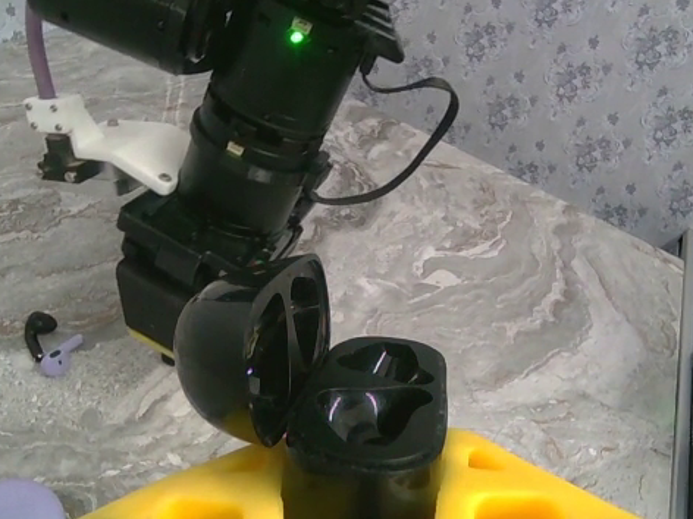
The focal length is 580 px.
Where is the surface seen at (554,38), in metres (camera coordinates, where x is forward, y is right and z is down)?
(0.636, 0.230, -0.245)

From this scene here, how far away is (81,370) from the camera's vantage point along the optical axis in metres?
0.33

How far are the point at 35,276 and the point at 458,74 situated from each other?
531 millimetres

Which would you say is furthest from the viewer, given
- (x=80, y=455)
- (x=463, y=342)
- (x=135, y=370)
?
(x=463, y=342)

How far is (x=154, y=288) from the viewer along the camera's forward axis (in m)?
0.26

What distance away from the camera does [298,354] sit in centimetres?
8.2

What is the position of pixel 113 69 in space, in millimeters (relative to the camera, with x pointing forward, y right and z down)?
(598, -245, -200)

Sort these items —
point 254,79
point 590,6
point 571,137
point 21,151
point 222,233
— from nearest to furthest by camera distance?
point 254,79 < point 222,233 < point 21,151 < point 590,6 < point 571,137

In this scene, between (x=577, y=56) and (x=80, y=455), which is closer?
(x=80, y=455)

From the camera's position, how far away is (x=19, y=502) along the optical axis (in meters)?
0.26

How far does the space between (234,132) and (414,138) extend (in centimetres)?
45.1

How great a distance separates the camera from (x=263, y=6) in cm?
20.4

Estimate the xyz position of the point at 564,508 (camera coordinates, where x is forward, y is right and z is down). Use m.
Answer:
(0.065, 0.024, 0.028)

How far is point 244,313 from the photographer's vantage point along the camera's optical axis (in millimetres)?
66

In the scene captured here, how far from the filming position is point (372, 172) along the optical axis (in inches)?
22.69

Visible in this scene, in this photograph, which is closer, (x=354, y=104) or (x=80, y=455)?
(x=80, y=455)

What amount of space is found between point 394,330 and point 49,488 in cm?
23.8

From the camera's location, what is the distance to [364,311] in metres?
0.43

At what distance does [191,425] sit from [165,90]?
1.291 ft

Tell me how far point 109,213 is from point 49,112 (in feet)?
0.62

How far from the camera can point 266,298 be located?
71 mm

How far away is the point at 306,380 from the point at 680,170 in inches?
27.02

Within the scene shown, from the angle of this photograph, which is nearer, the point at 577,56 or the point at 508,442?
the point at 508,442
